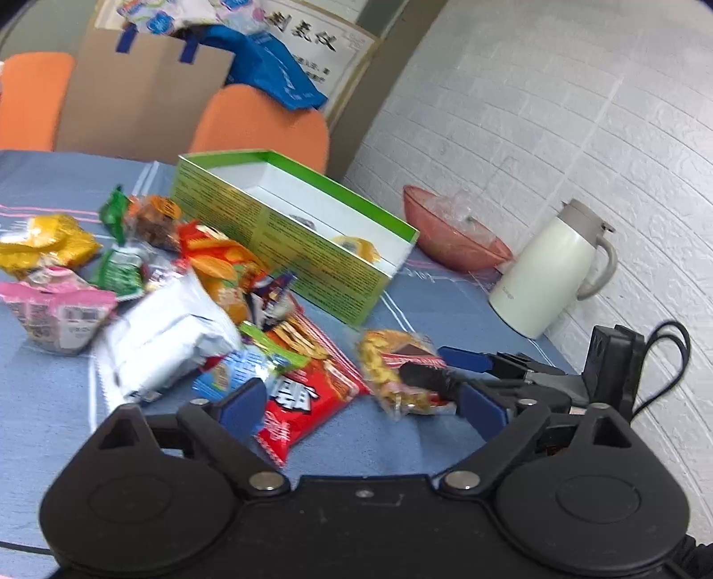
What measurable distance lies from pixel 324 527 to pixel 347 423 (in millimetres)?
181

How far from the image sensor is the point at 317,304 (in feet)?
1.065

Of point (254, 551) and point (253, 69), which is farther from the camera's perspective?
point (253, 69)

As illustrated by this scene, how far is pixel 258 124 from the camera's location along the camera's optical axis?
0.664 meters

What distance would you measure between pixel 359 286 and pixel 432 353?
0.091 metres

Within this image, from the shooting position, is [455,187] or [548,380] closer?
[548,380]

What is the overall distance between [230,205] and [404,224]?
253 mm

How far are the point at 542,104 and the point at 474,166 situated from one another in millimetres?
247

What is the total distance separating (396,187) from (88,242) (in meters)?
0.932

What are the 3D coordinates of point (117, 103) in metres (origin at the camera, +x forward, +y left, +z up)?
(0.491, 0.568, 0.459)

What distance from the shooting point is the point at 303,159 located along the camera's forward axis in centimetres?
77.1

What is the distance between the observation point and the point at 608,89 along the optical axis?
17.61 inches

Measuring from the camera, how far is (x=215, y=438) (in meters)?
0.072

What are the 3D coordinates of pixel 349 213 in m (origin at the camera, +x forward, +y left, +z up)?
(0.481, 0.023, 0.134)

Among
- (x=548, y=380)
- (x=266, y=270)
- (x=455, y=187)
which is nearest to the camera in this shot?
(x=548, y=380)

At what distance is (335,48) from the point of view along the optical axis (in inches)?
33.19

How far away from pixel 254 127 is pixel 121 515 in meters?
0.796

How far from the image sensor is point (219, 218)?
1.039 feet

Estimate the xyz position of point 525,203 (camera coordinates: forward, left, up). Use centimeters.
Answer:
(64.2, -35.4, 21.9)

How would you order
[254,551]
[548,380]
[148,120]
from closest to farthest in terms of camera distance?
1. [254,551]
2. [548,380]
3. [148,120]

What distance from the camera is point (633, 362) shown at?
17.4 centimetres

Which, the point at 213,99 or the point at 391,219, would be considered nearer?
the point at 391,219

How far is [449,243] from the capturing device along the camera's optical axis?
0.543m
